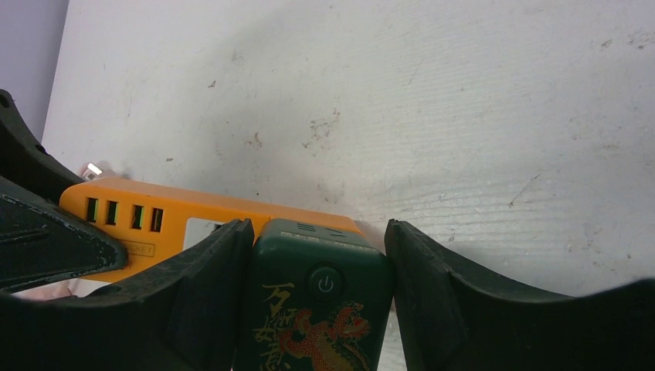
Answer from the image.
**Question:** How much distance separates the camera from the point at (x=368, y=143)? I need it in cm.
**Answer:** 23.0 centimetres

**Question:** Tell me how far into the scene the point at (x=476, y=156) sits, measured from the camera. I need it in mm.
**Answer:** 190 millimetres

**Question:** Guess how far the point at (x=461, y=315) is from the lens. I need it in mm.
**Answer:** 70 millimetres

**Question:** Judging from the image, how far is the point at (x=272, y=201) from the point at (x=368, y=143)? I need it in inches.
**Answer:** 3.6 inches

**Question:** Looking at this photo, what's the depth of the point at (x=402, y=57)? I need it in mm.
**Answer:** 228 millimetres

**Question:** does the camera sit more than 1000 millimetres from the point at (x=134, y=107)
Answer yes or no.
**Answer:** No

